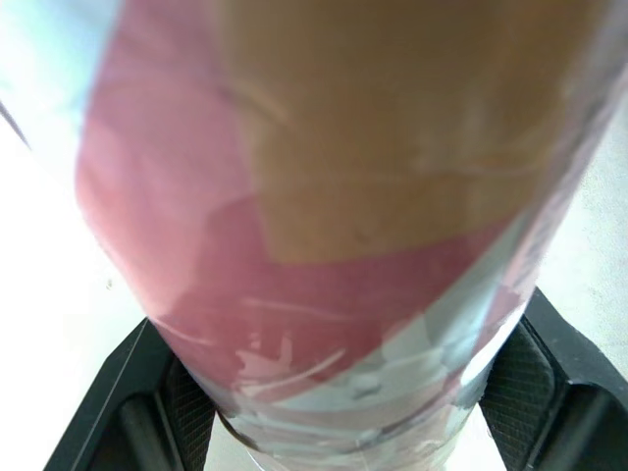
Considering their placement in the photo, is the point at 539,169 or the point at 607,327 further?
the point at 607,327

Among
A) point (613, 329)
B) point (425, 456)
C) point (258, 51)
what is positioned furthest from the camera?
point (613, 329)

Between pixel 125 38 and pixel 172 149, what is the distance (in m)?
0.01

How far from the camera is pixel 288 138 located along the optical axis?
4.0cm

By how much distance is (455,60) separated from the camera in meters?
0.04

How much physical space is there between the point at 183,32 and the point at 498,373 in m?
0.07

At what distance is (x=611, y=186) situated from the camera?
11.0 cm

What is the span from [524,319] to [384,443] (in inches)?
1.27

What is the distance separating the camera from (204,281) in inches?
2.02

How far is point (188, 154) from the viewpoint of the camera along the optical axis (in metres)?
0.04

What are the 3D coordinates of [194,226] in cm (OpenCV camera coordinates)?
(-1.5, -0.1, 4.7)

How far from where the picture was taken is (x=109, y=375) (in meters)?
0.06

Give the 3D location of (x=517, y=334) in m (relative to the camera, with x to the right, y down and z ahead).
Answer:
(0.035, 0.017, 0.065)

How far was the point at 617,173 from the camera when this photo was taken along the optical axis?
0.362ft

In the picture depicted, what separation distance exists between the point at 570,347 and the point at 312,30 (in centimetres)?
6.2

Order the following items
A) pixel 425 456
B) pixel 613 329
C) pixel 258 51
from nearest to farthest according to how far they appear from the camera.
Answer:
pixel 258 51, pixel 425 456, pixel 613 329

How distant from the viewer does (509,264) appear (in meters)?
0.06

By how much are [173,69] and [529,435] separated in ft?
0.25

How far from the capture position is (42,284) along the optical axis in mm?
152

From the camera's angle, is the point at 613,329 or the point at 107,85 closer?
the point at 107,85

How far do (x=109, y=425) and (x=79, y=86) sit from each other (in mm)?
48

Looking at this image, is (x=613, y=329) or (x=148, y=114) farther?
(x=613, y=329)

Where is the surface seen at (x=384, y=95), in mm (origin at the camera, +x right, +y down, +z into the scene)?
(7, -14, 39)
